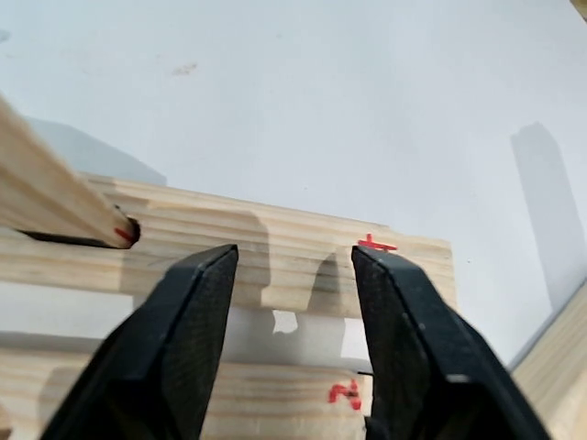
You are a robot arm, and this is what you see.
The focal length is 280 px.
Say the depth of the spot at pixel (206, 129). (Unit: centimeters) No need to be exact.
Roughly 14 cm from the viewpoint.

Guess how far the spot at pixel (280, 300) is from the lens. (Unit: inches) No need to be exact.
Roughly 4 in.

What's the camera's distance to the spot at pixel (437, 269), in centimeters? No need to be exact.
13 cm, roughly.

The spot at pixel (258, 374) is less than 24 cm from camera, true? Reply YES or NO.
YES.

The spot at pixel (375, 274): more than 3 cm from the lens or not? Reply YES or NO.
YES.

